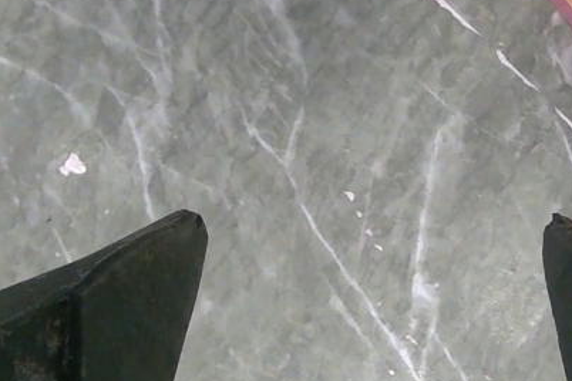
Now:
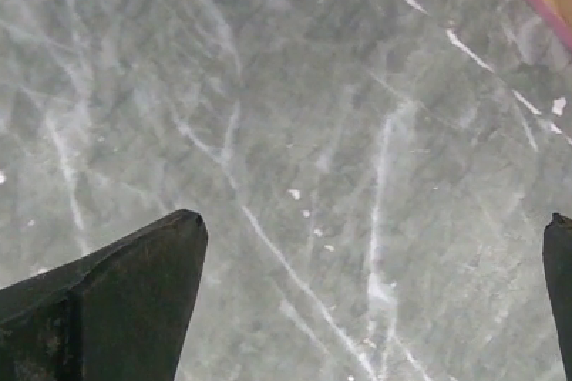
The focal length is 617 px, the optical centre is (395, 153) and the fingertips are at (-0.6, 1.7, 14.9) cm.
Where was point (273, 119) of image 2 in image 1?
[334, 125]
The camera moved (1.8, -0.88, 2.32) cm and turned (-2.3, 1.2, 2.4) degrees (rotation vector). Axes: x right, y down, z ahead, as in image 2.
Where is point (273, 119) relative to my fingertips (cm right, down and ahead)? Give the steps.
Same point in image 1: (334, 125)
Lens distortion: small
With the camera's turn undone = (334, 125) rotated by (2.3, -1.2, -2.4) degrees = (319, 103)
Disparity in x = 319 - 273 = 46 px
Pixels from centre = 319 - 395 = -76 px
Depth = (focal length * move right - pixels from centre * move ahead) / disparity = (617 * 1.8 - (-76) * 2.32) / 46 = (1110.6 - (-176.32)) / 46 = 1286.92 / 46 = 28.0 cm
Right of the camera = (x - centre x) * depth / focal length = (273 - 395) * 28.0 / 617 = -5.5 cm
Down from the camera = (y - centre y) * depth / focal length = (119 - 153) * 28.0 / 617 = -1.5 cm
From the fingertips = (right, down, depth) - fingertips = (-5.5, -1.5, 28.0) - (-0.6, 1.7, 14.9) = (-4.9, -3.2, 13.1) cm
If I closed now, would that point be between the fingertips? no
